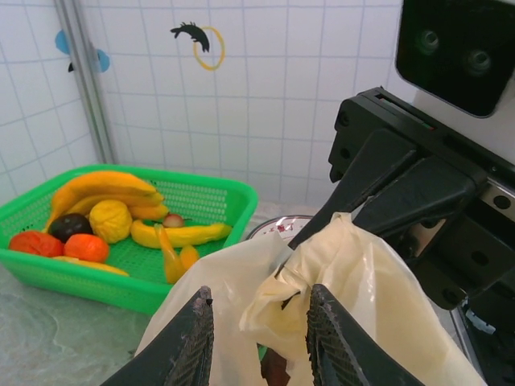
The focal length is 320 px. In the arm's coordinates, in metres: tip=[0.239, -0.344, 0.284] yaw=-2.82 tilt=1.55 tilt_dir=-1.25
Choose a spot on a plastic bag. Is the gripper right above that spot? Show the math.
Plastic bag: pixel (378, 297)
Going straight down, the gripper lands at: (261, 341)
Gap right in the picture: about 0.039 m
Gap up in the picture: about 0.005 m
Picture right, in the arm's axes = (cos(yaw), sin(yaw)) = (cos(-2.82), sin(-2.82)) = (-0.949, -0.316)
Picture up, in the arm's axes = (-sin(yaw), cos(yaw)) = (0.316, -0.949)
Move = gap right * picture right + gap up * picture up = 0.039 * (-0.949, -0.316) + 0.005 * (0.316, -0.949) = (-0.035, -0.017) m
New position = tip + move = (0.239, -0.344) + (-0.035, -0.017) = (0.204, -0.361) m
Length of the move = sqrt((-0.035)^2 + (-0.017)^2) = 0.039 m
Lined up (within 0.02 m)? 0.039 >= 0.02, so no
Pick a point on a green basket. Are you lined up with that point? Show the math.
Green basket: pixel (96, 281)
Going straight down, the gripper lands at: (261, 341)
Gap right in the picture: about -0.185 m
Gap up in the picture: about 0.194 m
Picture right, in the arm's axes = (cos(yaw), sin(yaw)) = (cos(-2.82), sin(-2.82)) = (-0.949, -0.316)
Picture up, in the arm's axes = (-sin(yaw), cos(yaw)) = (0.316, -0.949)
Move = gap right * picture right + gap up * picture up = -0.185 * (-0.949, -0.316) + 0.194 * (0.316, -0.949) = (0.237, -0.126) m
New position = tip + move = (0.239, -0.344) + (0.237, -0.126) = (0.476, -0.470) m
Length of the move = sqrt(0.237^2 + (-0.126)^2) = 0.268 m
Lined up (within 0.02 m)? 0.268 >= 0.02, so no
